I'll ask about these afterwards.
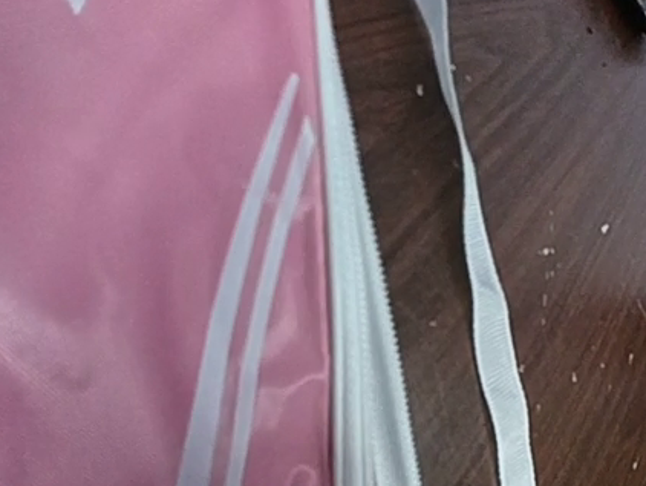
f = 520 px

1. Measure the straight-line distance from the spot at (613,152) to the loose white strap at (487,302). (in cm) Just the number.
14.7
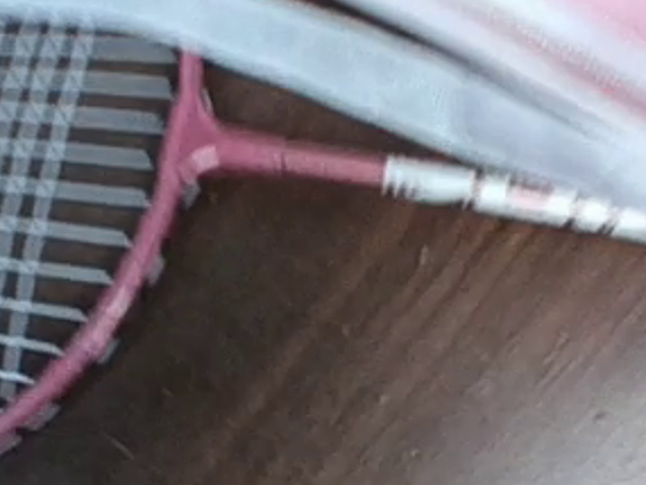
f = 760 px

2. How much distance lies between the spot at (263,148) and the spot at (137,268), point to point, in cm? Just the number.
4.4
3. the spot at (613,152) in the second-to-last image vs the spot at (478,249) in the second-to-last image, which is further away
spot at (613,152) in the second-to-last image
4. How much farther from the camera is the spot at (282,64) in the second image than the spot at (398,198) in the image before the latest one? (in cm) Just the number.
6.1
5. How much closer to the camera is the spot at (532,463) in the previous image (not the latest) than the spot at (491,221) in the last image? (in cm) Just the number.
4.7
